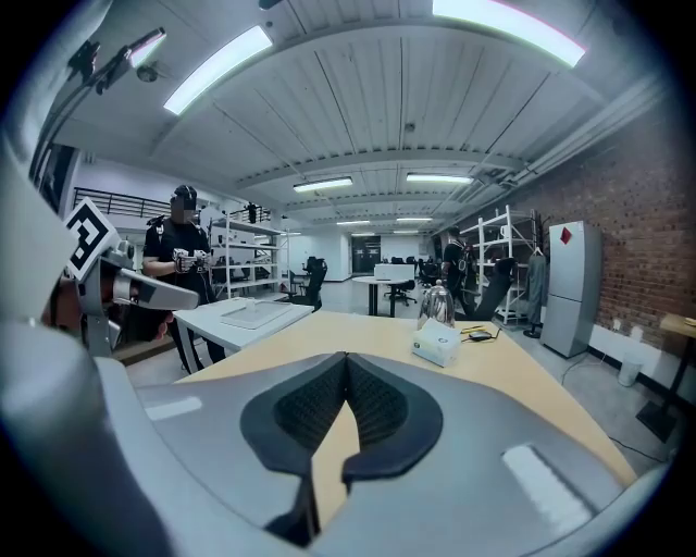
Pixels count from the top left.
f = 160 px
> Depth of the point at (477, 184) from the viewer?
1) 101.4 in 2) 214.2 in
1) 101.4 in
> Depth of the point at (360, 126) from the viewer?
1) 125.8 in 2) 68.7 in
2) 68.7 in
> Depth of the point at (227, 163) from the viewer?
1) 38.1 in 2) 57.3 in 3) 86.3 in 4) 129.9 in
3) 86.3 in
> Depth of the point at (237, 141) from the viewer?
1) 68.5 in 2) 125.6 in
1) 68.5 in
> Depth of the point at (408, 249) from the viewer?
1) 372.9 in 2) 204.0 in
2) 204.0 in
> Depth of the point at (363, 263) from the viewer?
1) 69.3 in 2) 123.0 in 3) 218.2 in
3) 218.2 in
